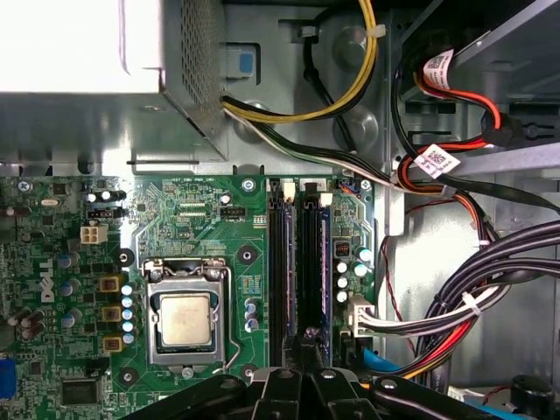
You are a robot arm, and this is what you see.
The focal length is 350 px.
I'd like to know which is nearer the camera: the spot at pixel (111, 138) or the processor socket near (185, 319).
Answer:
the spot at pixel (111, 138)
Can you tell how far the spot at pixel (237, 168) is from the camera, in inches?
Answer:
Depth: 8.8 in.
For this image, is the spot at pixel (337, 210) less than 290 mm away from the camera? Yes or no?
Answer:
Yes.
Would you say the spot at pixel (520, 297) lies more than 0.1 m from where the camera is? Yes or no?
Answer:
Yes.
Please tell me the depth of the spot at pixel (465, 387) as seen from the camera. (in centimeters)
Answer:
About 25.0 cm.
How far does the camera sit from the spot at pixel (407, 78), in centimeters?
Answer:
I'd say 19.7 cm.
